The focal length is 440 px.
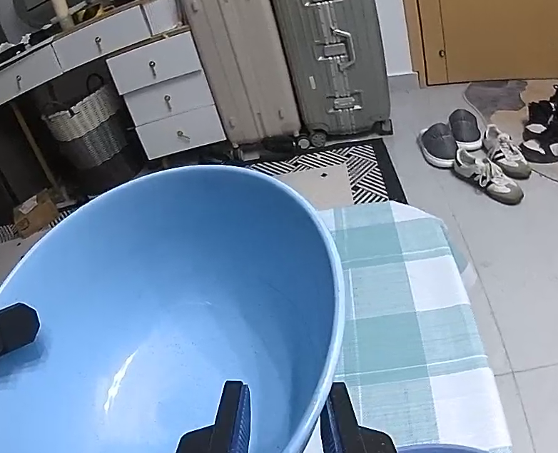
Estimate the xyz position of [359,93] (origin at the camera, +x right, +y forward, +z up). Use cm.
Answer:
(32.9, 172.4, 55.3)

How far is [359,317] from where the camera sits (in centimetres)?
44.5

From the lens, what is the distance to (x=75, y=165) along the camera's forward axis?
1962 mm

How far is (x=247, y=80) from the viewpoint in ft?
5.629

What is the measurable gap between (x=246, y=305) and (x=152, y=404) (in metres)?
0.069

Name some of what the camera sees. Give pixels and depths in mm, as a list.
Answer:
- teal checked tablecloth (411, 294): 455 mm
- light blue bowl (154, 336): 219 mm

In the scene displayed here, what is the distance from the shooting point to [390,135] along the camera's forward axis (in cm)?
184.3

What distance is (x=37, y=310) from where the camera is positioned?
0.199 m

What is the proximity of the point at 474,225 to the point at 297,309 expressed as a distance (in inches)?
48.45

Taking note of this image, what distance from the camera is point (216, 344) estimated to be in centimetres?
20.7

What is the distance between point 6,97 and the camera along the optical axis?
1.689m

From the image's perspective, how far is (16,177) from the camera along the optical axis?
1982mm

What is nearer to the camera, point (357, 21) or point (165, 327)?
point (165, 327)

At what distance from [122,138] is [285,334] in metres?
1.997

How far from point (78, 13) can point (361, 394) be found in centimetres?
191.6

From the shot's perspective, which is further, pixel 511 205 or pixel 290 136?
pixel 290 136

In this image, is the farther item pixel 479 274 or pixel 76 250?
pixel 479 274

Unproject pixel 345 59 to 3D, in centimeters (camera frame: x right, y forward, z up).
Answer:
(25.8, 164.0, 67.1)
